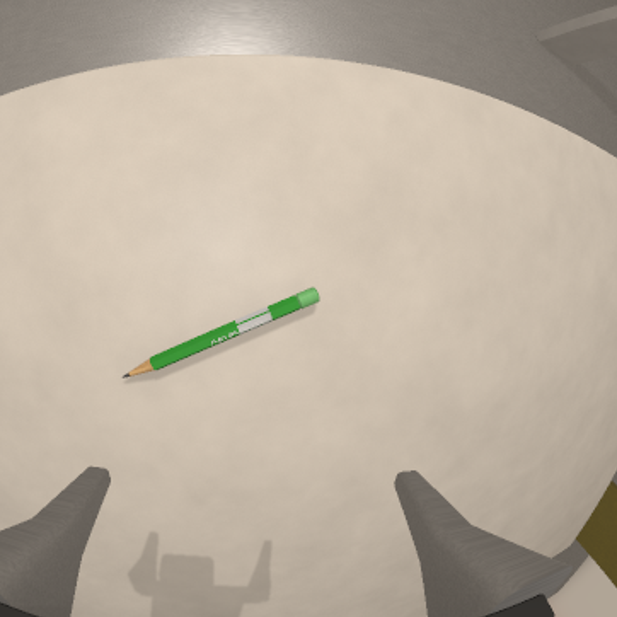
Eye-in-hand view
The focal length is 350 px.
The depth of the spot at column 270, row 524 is 237 millimetres.
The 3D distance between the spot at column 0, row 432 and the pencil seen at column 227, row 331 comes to 181 millimetres.
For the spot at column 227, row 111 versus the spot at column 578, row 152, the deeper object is the spot at column 578, row 152.
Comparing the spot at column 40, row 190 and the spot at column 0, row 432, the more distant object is the spot at column 0, row 432.
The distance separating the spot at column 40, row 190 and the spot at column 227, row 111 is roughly 108 millimetres.
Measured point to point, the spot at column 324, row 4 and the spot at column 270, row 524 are 1146 millimetres apart.
